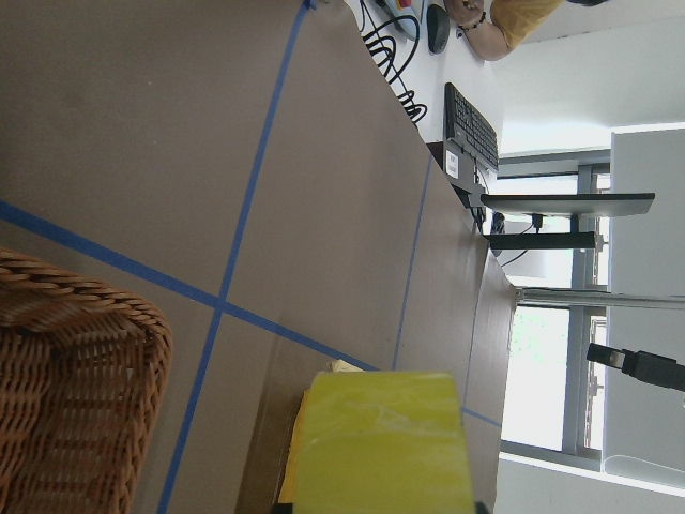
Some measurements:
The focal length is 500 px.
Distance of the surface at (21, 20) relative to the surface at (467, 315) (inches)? 37.9
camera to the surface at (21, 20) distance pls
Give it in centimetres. 29.8
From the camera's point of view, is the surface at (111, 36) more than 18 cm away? yes
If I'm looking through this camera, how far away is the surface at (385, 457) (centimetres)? 14.0
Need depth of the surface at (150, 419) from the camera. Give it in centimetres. 30.1
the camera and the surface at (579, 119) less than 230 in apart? yes
